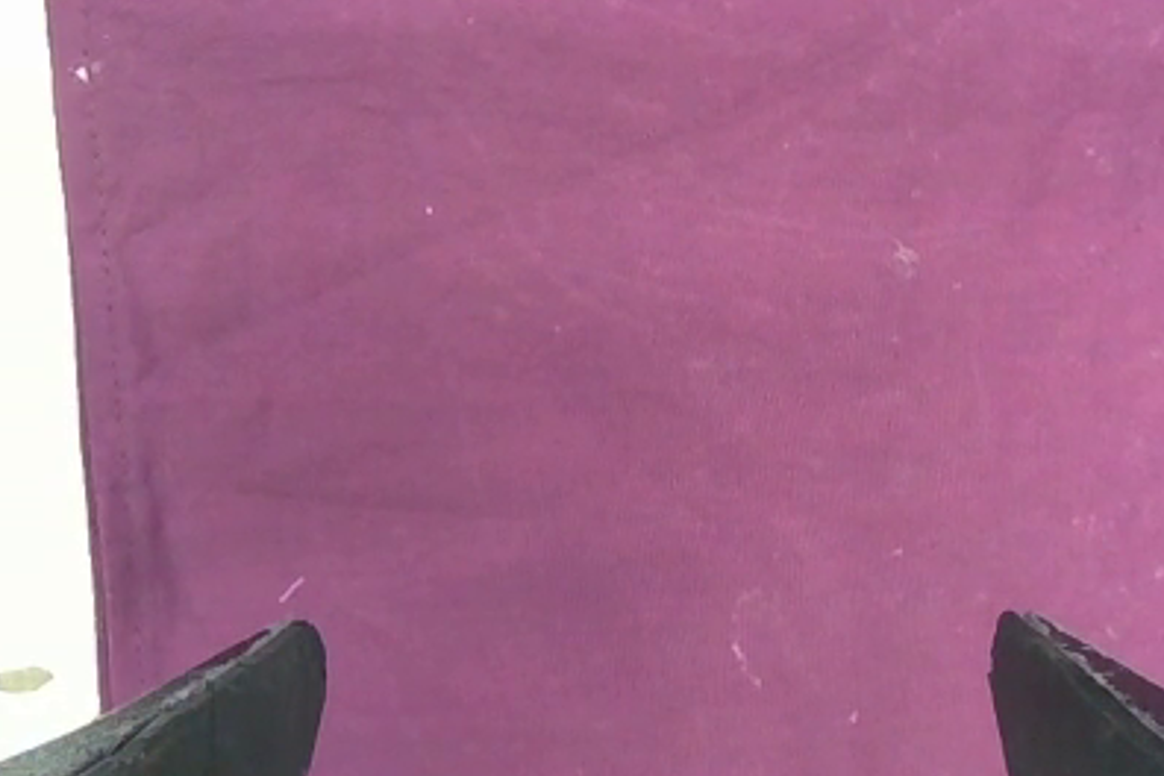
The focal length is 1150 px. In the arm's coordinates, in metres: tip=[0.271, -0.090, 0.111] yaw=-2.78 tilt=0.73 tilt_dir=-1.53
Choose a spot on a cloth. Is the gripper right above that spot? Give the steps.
Cloth: at (718, 213)
Going straight down, the gripper lands at: (549, 486)
Error right in the picture ≈ 0.036 m
Error up in the picture ≈ 0.057 m
Picture right, in the arm's axes = (cos(yaw), sin(yaw)) = (cos(-2.78), sin(-2.78)) = (-0.935, -0.354)
Picture up, in the arm's axes = (-sin(yaw), cos(yaw)) = (0.354, -0.935)
Move = error right * picture right + error up * picture up = 0.036 * (-0.935, -0.354) + 0.057 * (0.354, -0.935) = (-0.013, -0.066) m
New position = tip + move = (0.271, -0.090) + (-0.013, -0.066) = (0.258, -0.156) m
Distance to move = sqrt((-0.013)^2 + (-0.066)^2) = 0.067 m
Lined up (within 0.02 m)? 0.067 >= 0.02, so no
